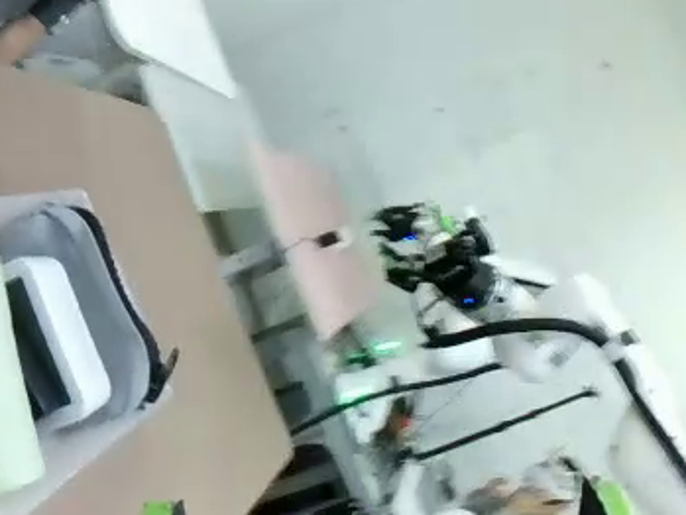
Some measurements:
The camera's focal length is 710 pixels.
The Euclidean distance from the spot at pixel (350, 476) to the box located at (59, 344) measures 5 feet.
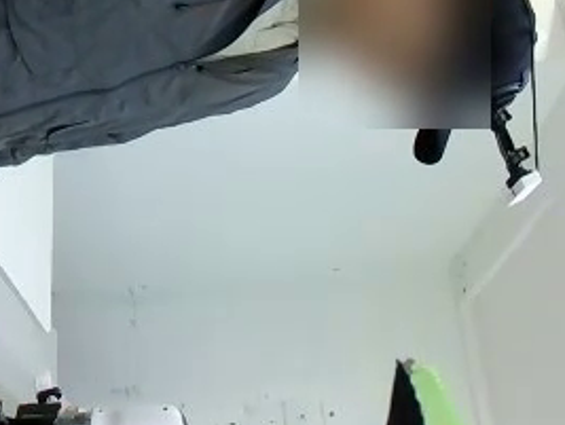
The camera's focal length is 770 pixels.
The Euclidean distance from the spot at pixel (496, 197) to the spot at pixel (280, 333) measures 4 feet.
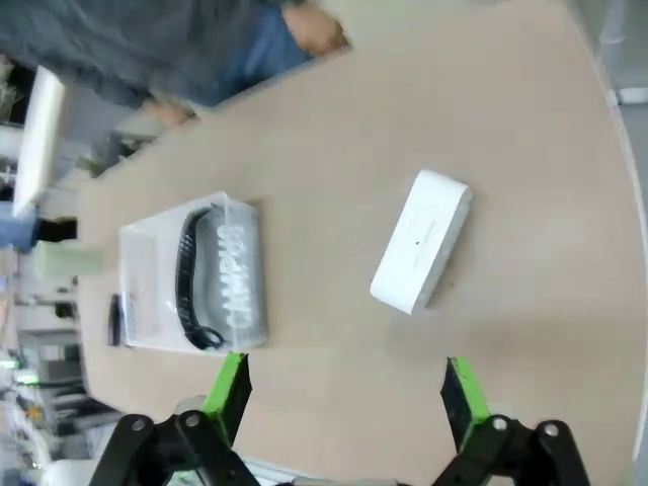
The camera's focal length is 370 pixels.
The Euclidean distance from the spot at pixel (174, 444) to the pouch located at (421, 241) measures 1 foot.
